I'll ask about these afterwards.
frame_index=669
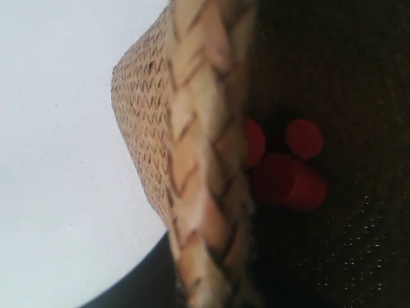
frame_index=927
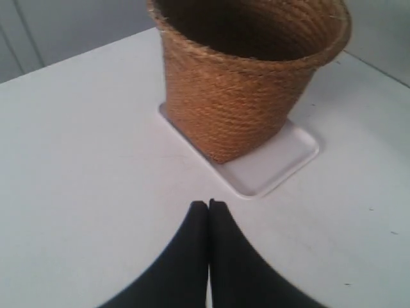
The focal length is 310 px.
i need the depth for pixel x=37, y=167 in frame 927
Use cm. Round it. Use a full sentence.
As far as I can tell, pixel x=37, y=167 in frame 927 is 51 cm from the camera.
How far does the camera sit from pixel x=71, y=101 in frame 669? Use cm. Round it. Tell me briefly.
Pixel x=71, y=101 in frame 669 sits 37 cm from the camera.
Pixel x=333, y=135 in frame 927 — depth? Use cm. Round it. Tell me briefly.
Pixel x=333, y=135 in frame 927 is at a depth of 58 cm.
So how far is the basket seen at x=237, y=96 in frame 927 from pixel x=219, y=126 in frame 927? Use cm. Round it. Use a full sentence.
Going straight from the basket seen at x=237, y=96 in frame 927 to pixel x=219, y=126 in frame 927 covers 7 cm.
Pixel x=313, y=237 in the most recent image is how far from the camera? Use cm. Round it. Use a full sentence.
The depth of pixel x=313, y=237 in the most recent image is 44 cm.
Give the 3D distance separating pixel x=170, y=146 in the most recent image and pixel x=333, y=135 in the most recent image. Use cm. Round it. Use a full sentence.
Going straight from pixel x=170, y=146 in the most recent image to pixel x=333, y=135 in the most recent image covers 30 cm.
